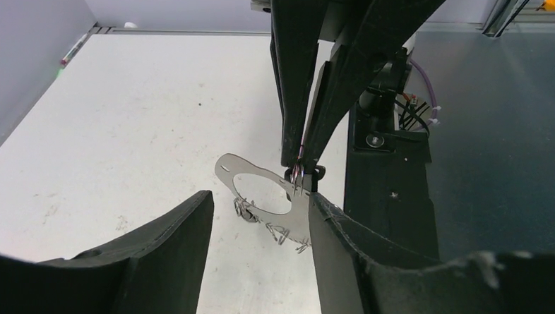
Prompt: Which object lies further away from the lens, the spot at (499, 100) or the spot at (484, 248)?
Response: The spot at (499, 100).

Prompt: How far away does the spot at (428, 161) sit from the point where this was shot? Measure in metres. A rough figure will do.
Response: 0.51 m.

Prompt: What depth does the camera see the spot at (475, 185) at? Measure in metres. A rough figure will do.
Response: 0.48 m.

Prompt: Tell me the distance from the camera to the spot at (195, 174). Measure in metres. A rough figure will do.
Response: 0.54 m.

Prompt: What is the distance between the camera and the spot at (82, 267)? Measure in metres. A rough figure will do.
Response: 0.04 m.

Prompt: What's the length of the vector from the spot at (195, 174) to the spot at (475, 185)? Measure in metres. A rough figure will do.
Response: 0.46 m.

